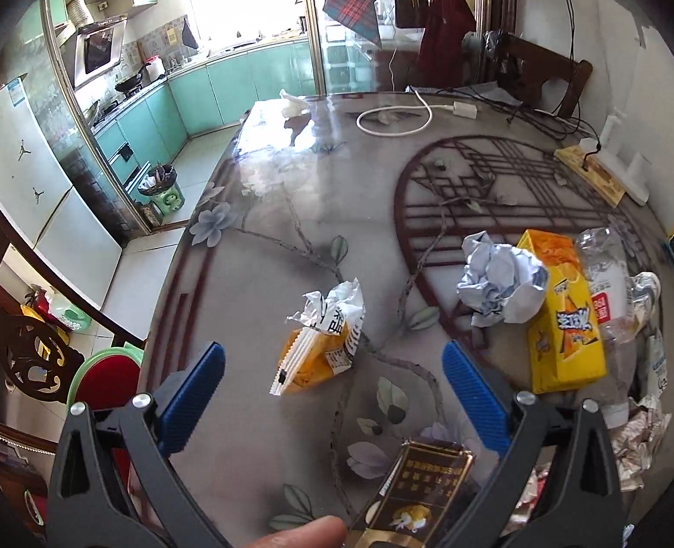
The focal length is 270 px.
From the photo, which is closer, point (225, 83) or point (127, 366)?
point (127, 366)

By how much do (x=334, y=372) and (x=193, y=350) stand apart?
121 millimetres

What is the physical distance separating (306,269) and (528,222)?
9.68 inches

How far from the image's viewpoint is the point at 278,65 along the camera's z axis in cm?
176.7

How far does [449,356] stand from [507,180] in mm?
294

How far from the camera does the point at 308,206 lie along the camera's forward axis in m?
0.274

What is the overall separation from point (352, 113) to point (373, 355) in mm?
408

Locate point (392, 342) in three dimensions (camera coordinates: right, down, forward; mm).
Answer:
(40, 49, 185)

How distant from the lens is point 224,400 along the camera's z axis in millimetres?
168

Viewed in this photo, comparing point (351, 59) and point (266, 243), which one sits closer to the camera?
point (266, 243)

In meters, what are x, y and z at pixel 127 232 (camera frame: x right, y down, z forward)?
(-1.447, -0.278, 1.408)

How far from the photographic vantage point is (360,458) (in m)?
0.141

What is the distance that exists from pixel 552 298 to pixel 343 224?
197 millimetres

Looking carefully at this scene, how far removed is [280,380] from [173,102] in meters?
2.831

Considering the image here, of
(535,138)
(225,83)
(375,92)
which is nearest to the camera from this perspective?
(535,138)

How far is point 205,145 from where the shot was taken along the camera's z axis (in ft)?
6.712

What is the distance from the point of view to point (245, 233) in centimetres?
26.1

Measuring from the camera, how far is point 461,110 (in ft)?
1.257

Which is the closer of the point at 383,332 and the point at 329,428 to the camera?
the point at 329,428

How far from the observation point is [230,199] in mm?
296

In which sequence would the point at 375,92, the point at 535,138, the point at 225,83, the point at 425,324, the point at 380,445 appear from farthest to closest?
the point at 225,83, the point at 375,92, the point at 535,138, the point at 425,324, the point at 380,445

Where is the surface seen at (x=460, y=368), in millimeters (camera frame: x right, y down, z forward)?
(48, 37, 90)

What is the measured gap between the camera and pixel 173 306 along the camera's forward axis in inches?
8.56
